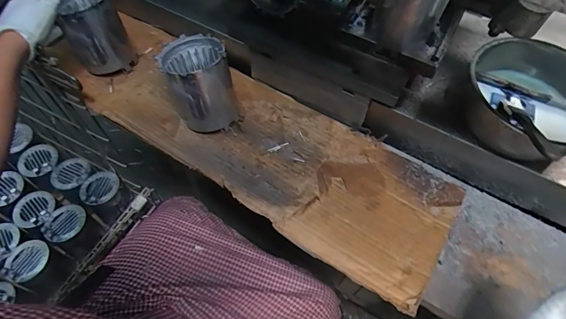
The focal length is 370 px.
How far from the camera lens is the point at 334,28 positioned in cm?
54.9

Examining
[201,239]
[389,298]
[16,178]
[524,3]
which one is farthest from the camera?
[16,178]

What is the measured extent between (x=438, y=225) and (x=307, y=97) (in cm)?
28.2

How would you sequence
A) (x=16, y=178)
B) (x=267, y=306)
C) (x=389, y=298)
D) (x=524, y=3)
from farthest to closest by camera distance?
1. (x=16, y=178)
2. (x=267, y=306)
3. (x=389, y=298)
4. (x=524, y=3)

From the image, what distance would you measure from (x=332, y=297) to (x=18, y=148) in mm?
785

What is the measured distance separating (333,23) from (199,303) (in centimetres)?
47.7

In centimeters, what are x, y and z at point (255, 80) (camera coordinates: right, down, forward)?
(-4.9, -14.1, 65.3)

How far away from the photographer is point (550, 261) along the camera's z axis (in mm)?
497

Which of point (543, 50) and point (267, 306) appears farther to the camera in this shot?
point (267, 306)

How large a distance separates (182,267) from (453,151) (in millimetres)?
480

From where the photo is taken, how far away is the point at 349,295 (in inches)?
42.01

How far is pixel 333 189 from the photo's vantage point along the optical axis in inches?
20.91

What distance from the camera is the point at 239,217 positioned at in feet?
3.340

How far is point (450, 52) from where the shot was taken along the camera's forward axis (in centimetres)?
62.3

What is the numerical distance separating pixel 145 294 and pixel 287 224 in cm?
25.0

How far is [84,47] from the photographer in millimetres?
600

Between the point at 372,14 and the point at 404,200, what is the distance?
27.2 cm

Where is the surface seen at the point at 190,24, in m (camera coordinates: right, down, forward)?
(-0.171, -0.249, 0.676)

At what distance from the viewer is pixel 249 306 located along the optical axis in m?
0.598

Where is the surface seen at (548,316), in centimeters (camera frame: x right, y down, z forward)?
(24.3, 14.4, 33.5)

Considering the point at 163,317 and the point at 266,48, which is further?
the point at 266,48

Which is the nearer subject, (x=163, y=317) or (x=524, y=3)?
(x=524, y=3)

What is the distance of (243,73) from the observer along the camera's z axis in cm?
66.5
